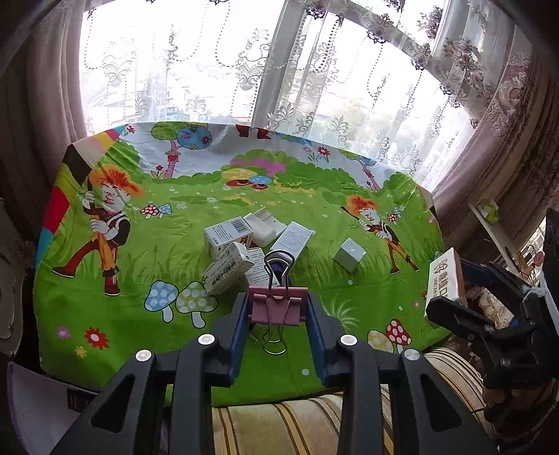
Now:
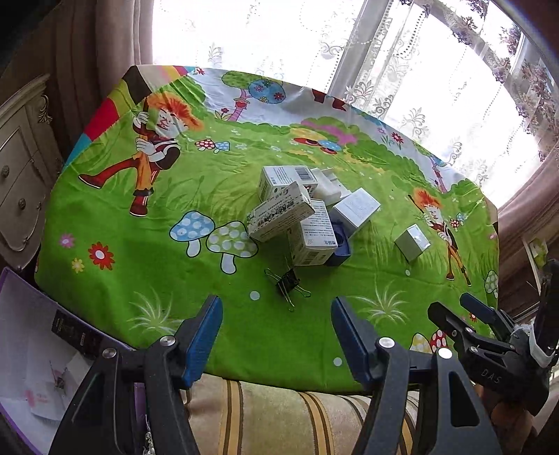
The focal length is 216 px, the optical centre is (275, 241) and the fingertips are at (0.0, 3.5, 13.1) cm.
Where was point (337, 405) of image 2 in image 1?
[306, 406]
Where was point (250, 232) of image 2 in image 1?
[208, 291]
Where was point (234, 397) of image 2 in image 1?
[225, 417]
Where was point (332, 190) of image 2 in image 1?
[267, 232]
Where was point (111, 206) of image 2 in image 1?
[88, 292]
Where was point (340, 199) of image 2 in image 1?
[276, 237]
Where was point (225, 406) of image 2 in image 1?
[221, 425]
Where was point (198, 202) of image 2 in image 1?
[158, 272]
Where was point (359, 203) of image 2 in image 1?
[293, 238]
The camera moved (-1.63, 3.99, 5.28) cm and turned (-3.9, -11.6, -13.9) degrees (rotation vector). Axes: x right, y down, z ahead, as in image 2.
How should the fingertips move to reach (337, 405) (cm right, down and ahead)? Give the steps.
In image 1: (306, 406)
Lens distortion: too large to triangulate
Depth by eye ≈ 14.4 cm
Right of the camera ≈ 5.5 cm
Down from the camera ≈ 14.4 cm
Offset = (right, down, depth) − fingertips = (5.5, 14.4, 14.4) − (0.0, 3.5, 13.1) = (5.5, 10.9, 1.3) cm
Between the fingers? no
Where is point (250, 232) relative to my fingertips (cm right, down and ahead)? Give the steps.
In image 1: (208, 291)
Lens distortion: too large to triangulate
Depth by eye ≈ 23.1 cm
Right of the camera = (x − centre x) × depth / focal length = (250 − 275) × 23.1 / 216 = -2.7 cm
Down from the camera = (y − centre y) × depth / focal length = (232 − 241) × 23.1 / 216 = -1.0 cm
Offset = (right, down, depth) − fingertips = (-2.7, -1.0, 23.1) − (0.0, 3.5, 13.1) = (-2.7, -4.5, 10.0) cm
Between the fingers? no
